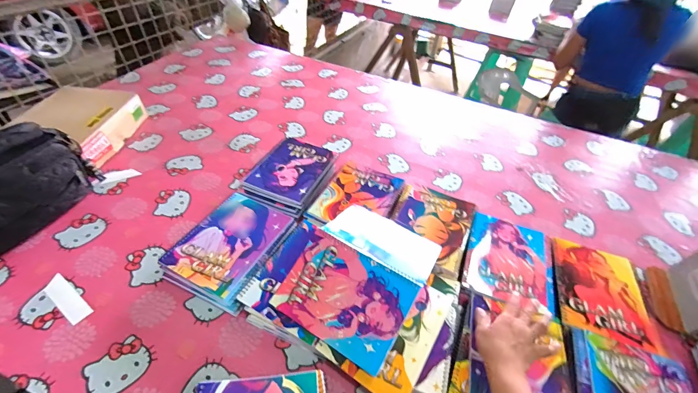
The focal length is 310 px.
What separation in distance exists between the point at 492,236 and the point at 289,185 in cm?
45.0

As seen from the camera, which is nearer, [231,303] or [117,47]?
[231,303]

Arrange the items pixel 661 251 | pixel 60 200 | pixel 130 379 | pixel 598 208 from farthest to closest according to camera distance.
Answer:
1. pixel 598 208
2. pixel 661 251
3. pixel 60 200
4. pixel 130 379

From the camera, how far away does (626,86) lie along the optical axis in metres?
1.419

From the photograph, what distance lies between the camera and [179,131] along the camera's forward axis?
879 mm

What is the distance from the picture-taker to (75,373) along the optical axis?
1.513ft

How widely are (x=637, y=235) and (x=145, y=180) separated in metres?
1.167

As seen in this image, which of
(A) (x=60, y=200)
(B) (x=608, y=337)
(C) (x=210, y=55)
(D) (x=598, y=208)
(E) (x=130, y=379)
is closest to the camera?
(E) (x=130, y=379)

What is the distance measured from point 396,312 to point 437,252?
6.47 inches

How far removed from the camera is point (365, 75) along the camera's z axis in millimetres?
1235

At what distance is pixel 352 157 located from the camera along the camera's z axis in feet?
2.805

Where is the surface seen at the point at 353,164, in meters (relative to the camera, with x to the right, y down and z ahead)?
(0.010, -0.078, 0.768)

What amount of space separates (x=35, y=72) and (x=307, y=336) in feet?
4.102

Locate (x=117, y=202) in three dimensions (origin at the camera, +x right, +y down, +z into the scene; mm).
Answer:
(-502, 14, 685)

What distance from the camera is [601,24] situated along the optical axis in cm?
138.6

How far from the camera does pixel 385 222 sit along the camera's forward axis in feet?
2.128

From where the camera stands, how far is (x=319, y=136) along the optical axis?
920mm

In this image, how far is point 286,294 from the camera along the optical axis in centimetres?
51.7

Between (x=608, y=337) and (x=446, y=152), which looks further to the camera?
(x=446, y=152)

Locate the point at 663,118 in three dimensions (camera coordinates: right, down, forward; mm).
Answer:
(1858, -458, 1843)

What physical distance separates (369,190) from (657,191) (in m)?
0.803

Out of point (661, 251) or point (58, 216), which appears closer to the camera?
point (58, 216)

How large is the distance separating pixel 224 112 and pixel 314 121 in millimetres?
278
